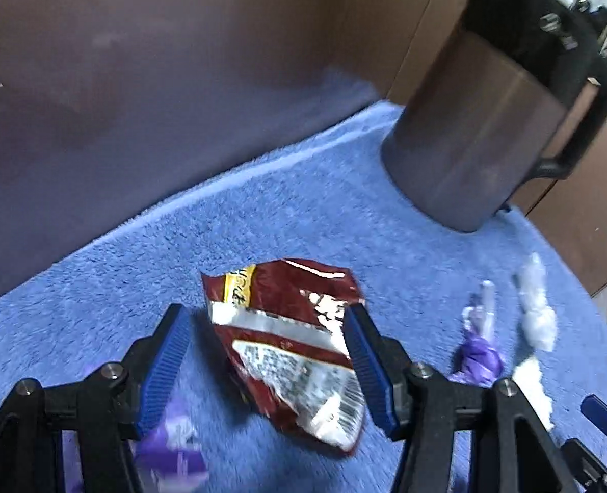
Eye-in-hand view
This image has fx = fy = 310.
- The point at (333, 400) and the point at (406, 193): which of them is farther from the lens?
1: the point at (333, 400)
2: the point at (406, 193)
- 2
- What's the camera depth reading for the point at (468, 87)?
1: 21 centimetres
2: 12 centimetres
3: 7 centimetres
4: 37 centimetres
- 1
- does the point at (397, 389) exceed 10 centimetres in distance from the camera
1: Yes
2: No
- 2
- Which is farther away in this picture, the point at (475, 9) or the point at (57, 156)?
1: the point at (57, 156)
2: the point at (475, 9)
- 2
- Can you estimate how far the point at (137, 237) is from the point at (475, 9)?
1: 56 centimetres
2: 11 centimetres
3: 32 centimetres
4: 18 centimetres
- 3
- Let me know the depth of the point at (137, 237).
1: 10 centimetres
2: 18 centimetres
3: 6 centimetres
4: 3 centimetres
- 2
